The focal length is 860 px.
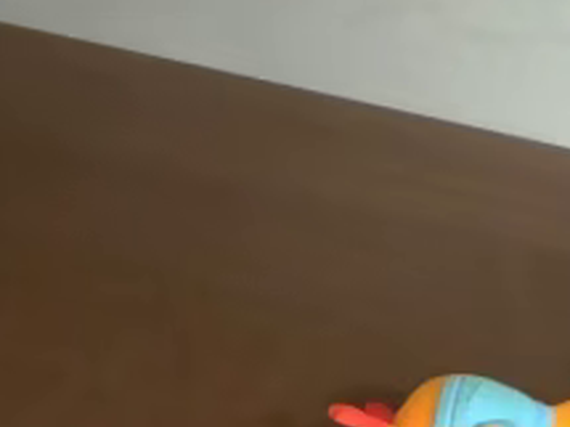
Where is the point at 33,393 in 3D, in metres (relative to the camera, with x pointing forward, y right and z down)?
(0.343, -0.095, 0.069)

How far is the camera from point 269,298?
0.41 meters

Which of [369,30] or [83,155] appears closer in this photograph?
[83,155]

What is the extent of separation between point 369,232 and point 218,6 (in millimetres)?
231

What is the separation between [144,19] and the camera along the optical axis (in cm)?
63.6

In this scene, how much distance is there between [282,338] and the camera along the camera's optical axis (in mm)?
389

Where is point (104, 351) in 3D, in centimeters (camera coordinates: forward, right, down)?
(36.9, -7.3, 5.7)

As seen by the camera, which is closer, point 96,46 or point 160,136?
point 160,136

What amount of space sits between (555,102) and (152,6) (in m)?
0.29

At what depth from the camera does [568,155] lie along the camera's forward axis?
1.939ft

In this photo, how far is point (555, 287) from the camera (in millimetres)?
446

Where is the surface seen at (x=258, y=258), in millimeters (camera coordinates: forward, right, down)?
(441, -12, 23)

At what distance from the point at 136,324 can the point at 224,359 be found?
1.69 inches

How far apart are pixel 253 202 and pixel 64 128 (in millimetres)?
132

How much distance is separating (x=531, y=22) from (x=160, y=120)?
254 millimetres

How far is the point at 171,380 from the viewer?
35.8 cm

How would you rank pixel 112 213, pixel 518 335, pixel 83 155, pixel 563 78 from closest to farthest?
pixel 518 335 < pixel 112 213 < pixel 83 155 < pixel 563 78

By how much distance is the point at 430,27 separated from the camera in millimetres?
586

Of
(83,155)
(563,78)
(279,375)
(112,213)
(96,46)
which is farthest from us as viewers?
(96,46)

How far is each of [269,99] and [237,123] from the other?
0.04 meters

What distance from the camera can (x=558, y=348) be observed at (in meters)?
0.40

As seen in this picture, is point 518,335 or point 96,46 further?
point 96,46

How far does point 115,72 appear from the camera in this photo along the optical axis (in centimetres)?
61.5
